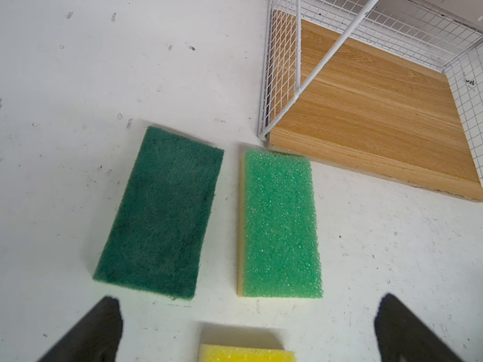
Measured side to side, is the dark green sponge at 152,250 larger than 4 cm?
yes

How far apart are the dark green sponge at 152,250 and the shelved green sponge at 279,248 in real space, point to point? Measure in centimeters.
10.1 cm

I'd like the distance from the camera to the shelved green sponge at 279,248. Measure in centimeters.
24.7 cm

